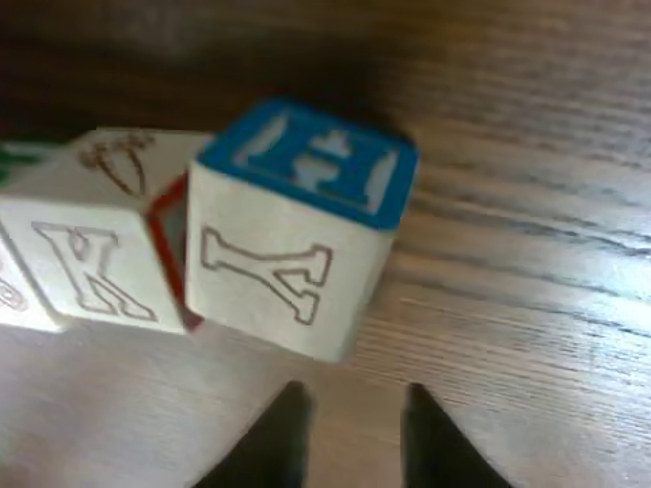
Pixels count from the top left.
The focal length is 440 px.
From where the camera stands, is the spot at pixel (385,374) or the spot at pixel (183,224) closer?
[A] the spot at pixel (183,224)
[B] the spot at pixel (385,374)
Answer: [A] the spot at pixel (183,224)
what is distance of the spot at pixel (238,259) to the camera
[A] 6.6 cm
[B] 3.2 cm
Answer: [A] 6.6 cm
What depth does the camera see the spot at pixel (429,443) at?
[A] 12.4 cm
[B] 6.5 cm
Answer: [B] 6.5 cm
